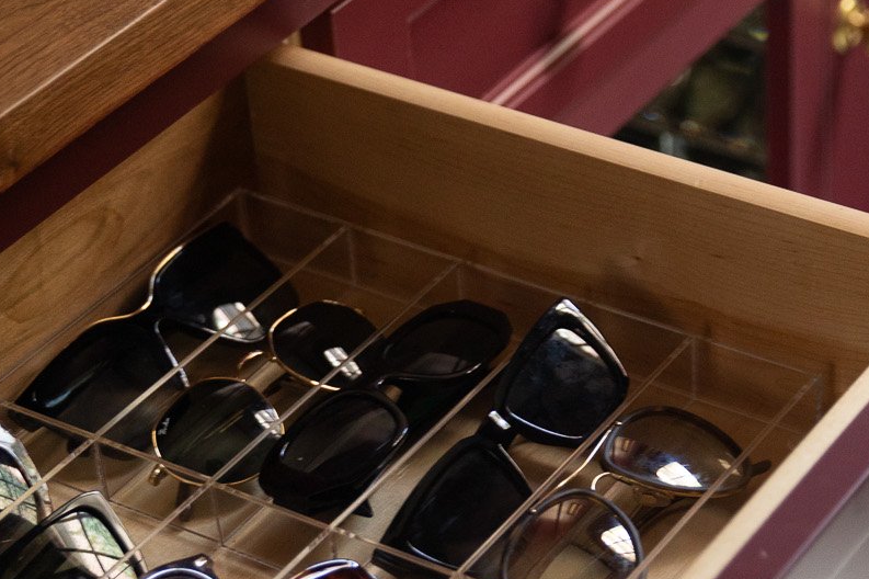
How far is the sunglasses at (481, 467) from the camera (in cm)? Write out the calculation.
Endpoints: (599, 329), (426, 563)
Real size ≈ 13.7 cm
Size in the image = √((599 - 426)² + (563 - 329)²) = 291 px
Focal length ≈ 2360 px
Depth = focal length · real size / size in the image = 2360 · 13.7 / 291 = 111.1 cm
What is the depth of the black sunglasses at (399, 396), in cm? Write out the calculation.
Endpoints: (272, 499), (475, 302)
Real size ≈ 13.6 cm
Size in the image = √((475 - 272)² + (499 - 302)²) = 283 px
Depth = focal length · real size / size in the image = 2360 · 13.6 / 283 = 113.4 cm
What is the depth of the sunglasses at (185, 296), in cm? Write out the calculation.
Endpoints: (71, 429), (266, 256)
Real size ≈ 13.2 cm
Size in the image = √((266 - 71)² + (429 - 256)²) = 261 px
Depth = focal length · real size / size in the image = 2360 · 13.2 / 261 = 119.4 cm
